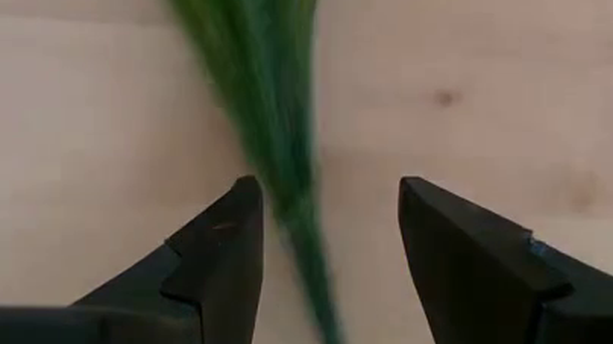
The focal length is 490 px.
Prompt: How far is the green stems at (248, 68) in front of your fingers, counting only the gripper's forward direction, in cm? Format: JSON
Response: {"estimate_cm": 2.8}

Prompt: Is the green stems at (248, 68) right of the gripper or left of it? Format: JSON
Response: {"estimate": "left"}

